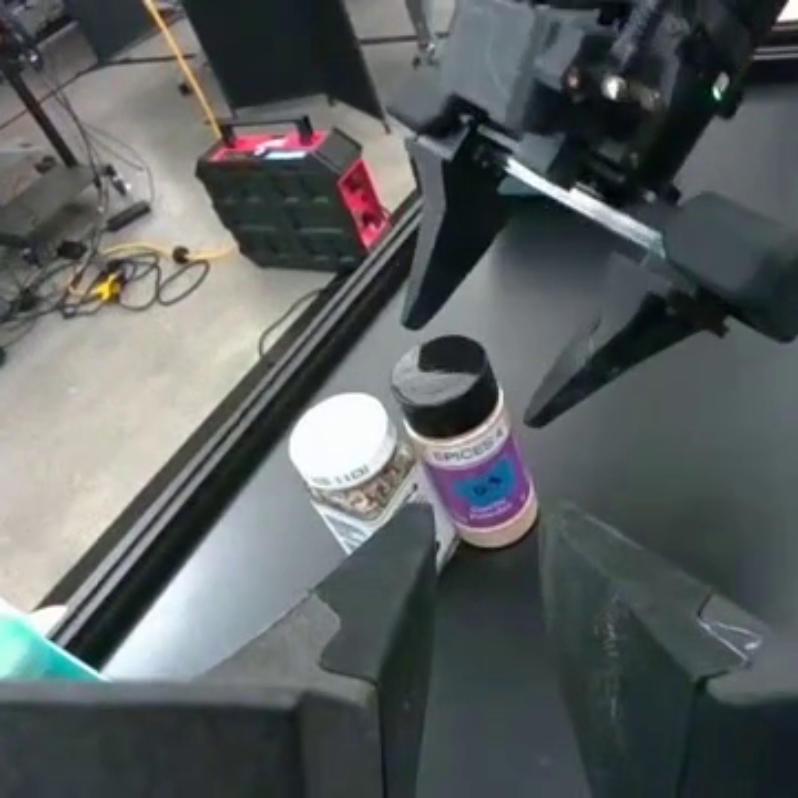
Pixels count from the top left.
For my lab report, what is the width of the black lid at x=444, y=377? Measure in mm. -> About 41 mm
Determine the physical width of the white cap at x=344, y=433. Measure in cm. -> About 4.4 cm
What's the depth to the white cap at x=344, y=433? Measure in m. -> About 0.304 m
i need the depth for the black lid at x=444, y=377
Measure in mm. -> About 303 mm
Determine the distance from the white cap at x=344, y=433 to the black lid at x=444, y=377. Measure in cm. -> About 4.8 cm
